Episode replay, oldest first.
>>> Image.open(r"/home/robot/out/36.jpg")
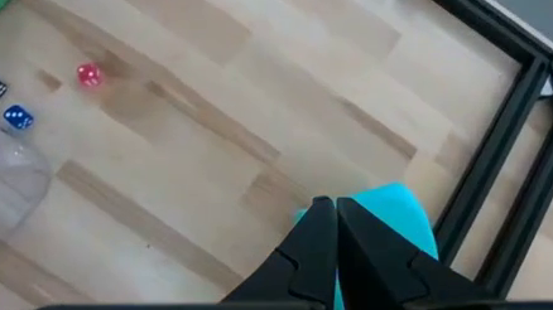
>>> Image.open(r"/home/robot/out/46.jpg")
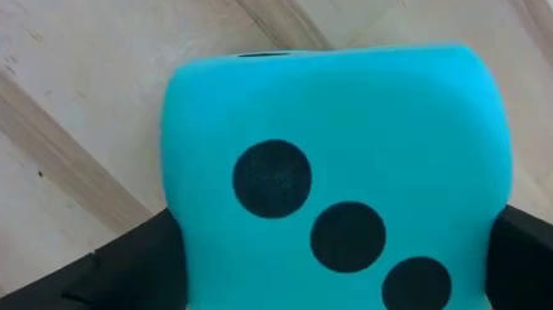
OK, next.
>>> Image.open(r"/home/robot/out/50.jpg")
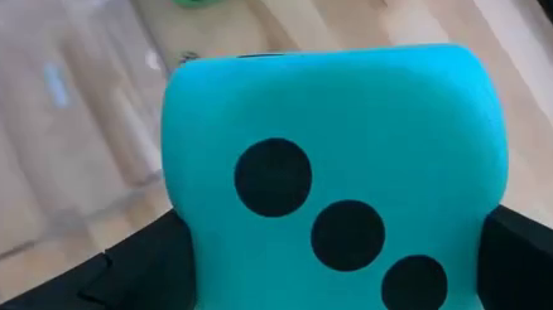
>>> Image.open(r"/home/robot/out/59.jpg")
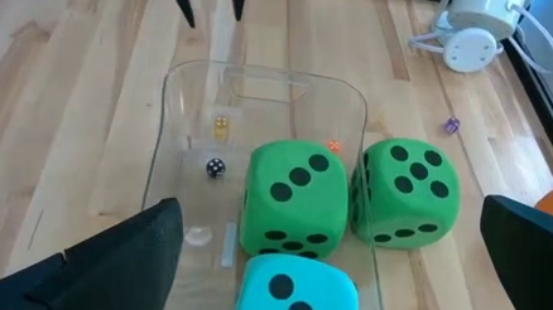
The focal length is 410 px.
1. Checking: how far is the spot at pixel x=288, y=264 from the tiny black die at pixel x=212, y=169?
15.0 cm
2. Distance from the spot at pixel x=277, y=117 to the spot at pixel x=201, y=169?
10.8 cm
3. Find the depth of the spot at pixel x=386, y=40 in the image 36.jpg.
38.0 cm
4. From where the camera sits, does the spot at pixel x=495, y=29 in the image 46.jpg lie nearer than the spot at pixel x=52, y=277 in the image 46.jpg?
no
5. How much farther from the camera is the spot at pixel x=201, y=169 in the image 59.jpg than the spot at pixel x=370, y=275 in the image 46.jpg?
31.9 cm
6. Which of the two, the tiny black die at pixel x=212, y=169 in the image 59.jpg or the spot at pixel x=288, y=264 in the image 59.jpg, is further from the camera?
the tiny black die at pixel x=212, y=169 in the image 59.jpg
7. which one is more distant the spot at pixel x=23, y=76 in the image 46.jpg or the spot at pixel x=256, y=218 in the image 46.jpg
the spot at pixel x=23, y=76 in the image 46.jpg
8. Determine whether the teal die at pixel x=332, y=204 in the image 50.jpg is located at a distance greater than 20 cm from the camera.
no
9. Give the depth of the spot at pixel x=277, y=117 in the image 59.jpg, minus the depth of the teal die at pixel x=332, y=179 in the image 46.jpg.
37.8 cm
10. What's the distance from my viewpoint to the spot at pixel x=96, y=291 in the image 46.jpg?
6.4 cm
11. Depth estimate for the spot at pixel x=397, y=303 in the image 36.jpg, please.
5.8 cm
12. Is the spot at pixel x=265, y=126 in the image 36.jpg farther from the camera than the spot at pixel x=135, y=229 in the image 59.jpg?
yes
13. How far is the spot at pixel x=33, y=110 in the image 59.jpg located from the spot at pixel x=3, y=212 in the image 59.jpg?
11.1 cm
